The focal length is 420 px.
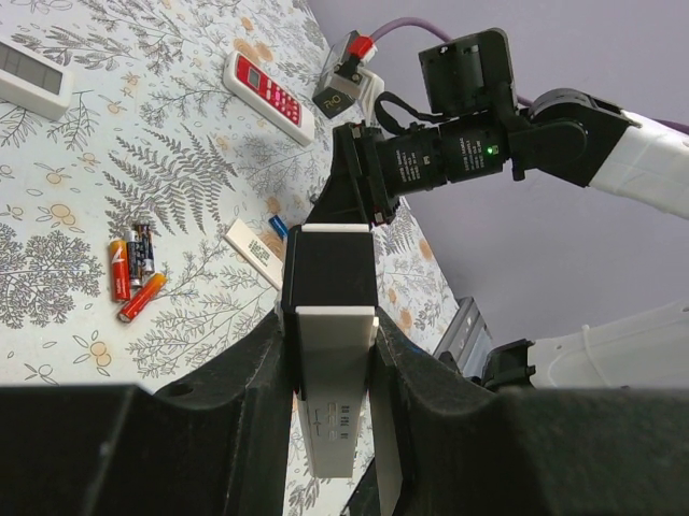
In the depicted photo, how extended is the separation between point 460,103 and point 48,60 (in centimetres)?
30.9

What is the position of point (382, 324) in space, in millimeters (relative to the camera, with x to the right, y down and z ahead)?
(13, 17, 118)

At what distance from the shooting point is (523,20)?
62.1 cm

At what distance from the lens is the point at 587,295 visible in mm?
707

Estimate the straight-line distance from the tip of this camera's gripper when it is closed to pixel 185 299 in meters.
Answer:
0.21

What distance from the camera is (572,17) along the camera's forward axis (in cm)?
59.4

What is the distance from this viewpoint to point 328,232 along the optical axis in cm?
11.2

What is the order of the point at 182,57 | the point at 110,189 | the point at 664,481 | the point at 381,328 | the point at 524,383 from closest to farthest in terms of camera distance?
1. the point at 664,481
2. the point at 381,328
3. the point at 110,189
4. the point at 182,57
5. the point at 524,383

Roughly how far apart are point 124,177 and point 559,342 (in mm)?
461

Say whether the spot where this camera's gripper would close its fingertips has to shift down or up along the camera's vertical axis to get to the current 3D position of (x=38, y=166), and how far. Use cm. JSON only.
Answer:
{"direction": "up", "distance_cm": 8.2}

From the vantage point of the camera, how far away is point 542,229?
704mm

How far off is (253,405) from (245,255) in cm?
32.5

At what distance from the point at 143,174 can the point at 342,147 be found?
17.0 centimetres

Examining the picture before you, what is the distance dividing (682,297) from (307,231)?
2.513ft

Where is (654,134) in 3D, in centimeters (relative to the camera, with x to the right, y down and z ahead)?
(23.9, -9.6, 31.3)

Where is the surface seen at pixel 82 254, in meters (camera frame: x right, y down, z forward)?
(-0.170, -0.005, 0.280)

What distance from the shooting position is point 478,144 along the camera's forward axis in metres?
0.36

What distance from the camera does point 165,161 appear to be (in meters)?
0.36

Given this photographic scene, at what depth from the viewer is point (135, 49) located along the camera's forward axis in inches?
14.84

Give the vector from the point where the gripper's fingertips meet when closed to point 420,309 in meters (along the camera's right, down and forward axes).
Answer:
(0.128, 0.053, 0.487)

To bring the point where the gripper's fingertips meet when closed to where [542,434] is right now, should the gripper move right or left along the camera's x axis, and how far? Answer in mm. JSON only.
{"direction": "right", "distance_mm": 17}

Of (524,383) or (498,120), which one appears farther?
(524,383)

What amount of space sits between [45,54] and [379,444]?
36.6 centimetres

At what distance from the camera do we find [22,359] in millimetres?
234

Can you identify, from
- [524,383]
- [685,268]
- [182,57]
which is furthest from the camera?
[685,268]

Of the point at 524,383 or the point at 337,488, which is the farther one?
the point at 524,383

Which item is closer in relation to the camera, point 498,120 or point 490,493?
point 490,493
